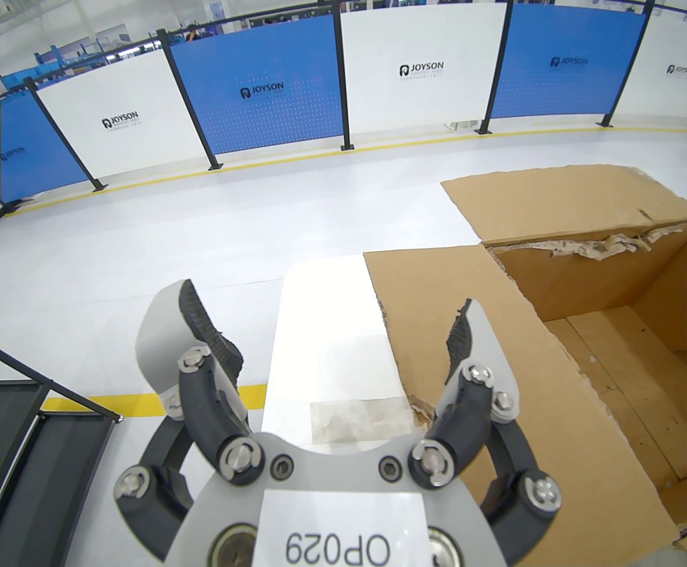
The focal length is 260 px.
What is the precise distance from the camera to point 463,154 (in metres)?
2.297

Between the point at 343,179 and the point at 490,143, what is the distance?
1.548m

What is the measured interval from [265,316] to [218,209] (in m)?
1.250

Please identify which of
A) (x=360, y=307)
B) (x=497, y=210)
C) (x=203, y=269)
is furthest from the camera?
(x=203, y=269)

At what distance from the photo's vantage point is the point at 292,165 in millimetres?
2485

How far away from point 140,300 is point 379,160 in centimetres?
219.6

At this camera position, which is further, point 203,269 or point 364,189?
point 364,189

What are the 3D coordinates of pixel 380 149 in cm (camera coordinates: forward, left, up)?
(253.3, -47.2, 140.1)

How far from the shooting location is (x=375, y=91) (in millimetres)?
2318

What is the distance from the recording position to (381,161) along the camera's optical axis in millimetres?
2349

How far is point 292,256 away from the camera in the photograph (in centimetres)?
154.0

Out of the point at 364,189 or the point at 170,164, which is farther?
the point at 170,164

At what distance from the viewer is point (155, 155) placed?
257.7cm

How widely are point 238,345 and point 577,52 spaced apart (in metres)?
3.796

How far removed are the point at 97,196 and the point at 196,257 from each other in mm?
1945

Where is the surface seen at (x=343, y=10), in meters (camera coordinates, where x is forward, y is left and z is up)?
(1.929, -0.082, 2.261)

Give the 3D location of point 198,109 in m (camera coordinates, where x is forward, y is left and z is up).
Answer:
(2.329, 1.269, 1.703)

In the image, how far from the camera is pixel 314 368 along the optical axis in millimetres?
358

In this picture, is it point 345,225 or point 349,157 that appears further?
point 349,157

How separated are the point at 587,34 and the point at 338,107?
2.405 m

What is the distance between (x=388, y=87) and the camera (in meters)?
2.296

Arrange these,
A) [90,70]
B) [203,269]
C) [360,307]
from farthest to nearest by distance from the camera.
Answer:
[90,70], [203,269], [360,307]

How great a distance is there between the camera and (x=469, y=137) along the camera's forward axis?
254.6cm
